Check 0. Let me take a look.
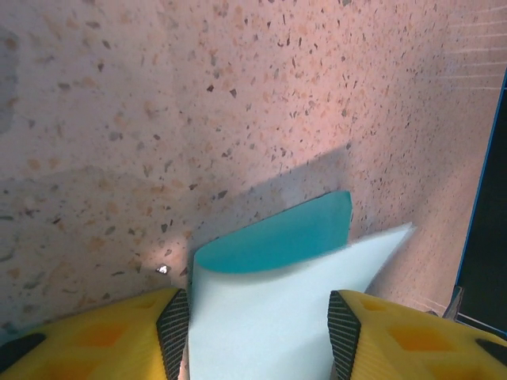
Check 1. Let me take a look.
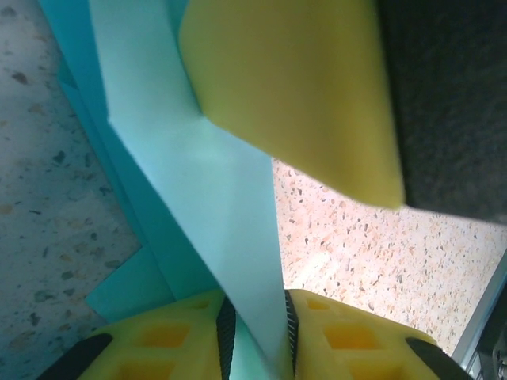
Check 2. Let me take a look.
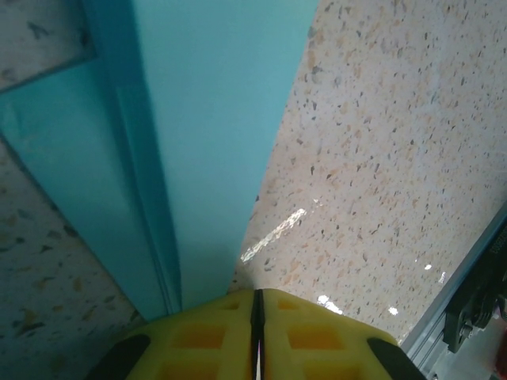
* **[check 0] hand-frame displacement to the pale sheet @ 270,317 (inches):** right: 0.2, down: 1.4, forward: 1.0
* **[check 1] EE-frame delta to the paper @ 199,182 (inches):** left: 0.5, up: 1.8, back: 0.5
